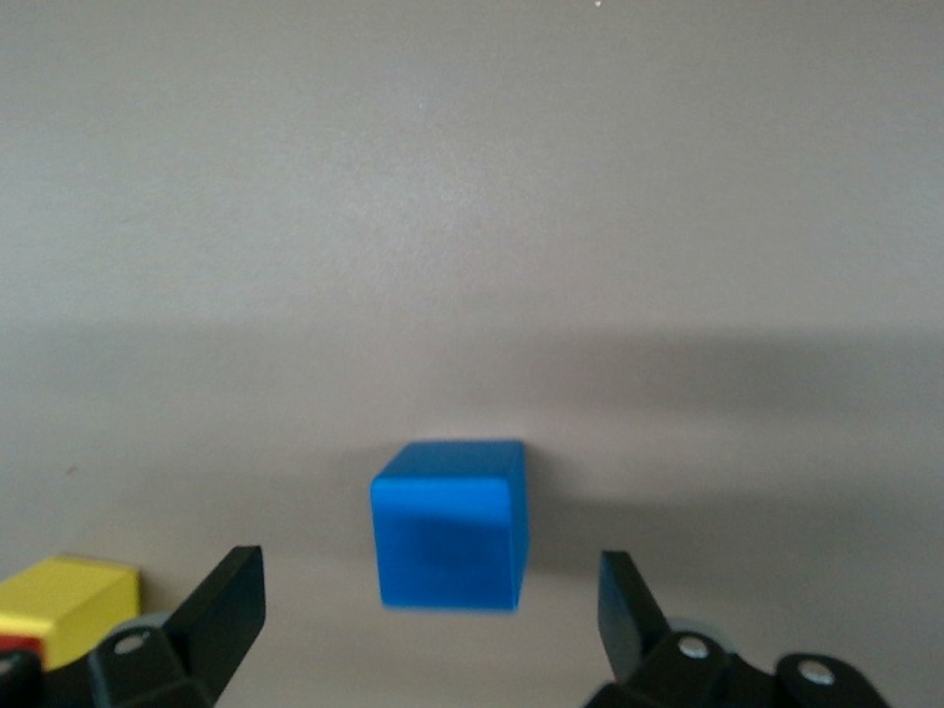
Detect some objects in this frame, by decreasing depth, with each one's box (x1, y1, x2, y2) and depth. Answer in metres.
1. yellow block: [0, 556, 140, 670]; 0.249 m
2. blue cube: [370, 441, 528, 611]; 0.195 m

